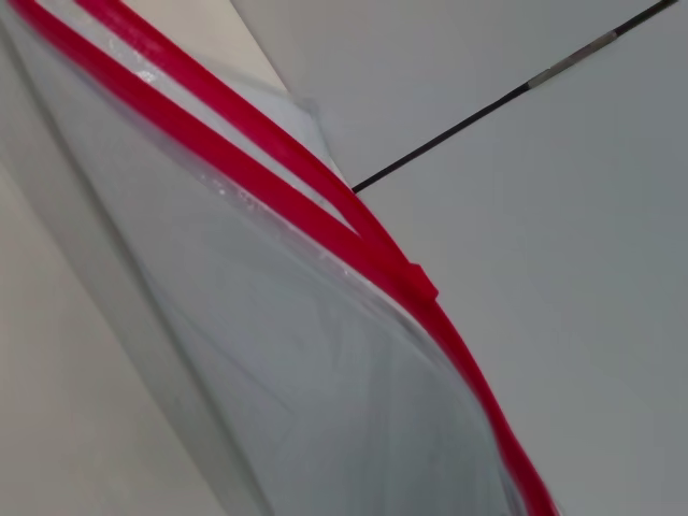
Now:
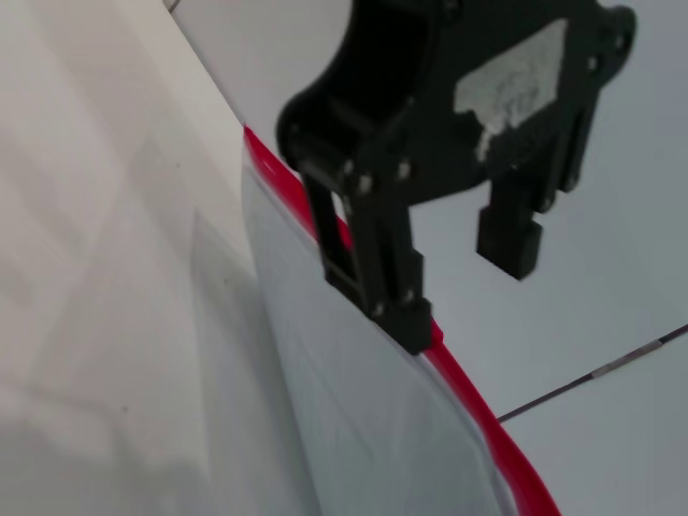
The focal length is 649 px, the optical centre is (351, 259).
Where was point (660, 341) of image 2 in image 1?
[614, 33]
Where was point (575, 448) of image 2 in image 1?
[500, 180]
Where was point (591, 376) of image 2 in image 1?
[526, 87]
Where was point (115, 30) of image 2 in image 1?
out of view
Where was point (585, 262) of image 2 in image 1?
out of view
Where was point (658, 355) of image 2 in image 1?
[609, 52]
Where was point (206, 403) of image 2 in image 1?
[21, 92]
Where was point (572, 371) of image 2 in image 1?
[505, 83]
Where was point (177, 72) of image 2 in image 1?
out of view
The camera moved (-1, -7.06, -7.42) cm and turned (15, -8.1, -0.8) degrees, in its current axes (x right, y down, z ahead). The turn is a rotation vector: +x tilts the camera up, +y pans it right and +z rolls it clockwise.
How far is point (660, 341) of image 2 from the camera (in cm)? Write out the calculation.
Match in image 1: (614, 33)
Lens distortion: small
Corrected for the turn = (614, 33) rotated by (-15, 8.1, 0.8) degrees = (712, 207)
Shift in y = 207 − 341 = -134 px
Pixels from centre = 207 − 259 = -52 px
Depth = (focal length × move down − pixels from centre × move ahead) ÷ shift = (649 × (-7.06) − (-52) × (-7.42)) ÷ (-134) = (-4581.94 − 385.84) ÷ (-134) = -4967.78 ÷ (-134) = 37.1 cm
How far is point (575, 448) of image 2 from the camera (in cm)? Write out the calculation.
Match in image 1: (500, 180)
Lens distortion: small
Corrected for the turn = (500, 180) rotated by (-15, 8.1, 0.8) degrees = (602, 354)
Shift in y = 354 − 448 = -94 px
Pixels from centre = 354 − 259 = 95 px
Depth = (focal length × move down − pixels from centre × move ahead) ÷ shift = (649 × (-7.06) − 95 × (-7.42)) ÷ (-94) = (-4581.94 − (-704.9)) ÷ (-94) = -3877.04 ÷ (-94) = 41.2 cm
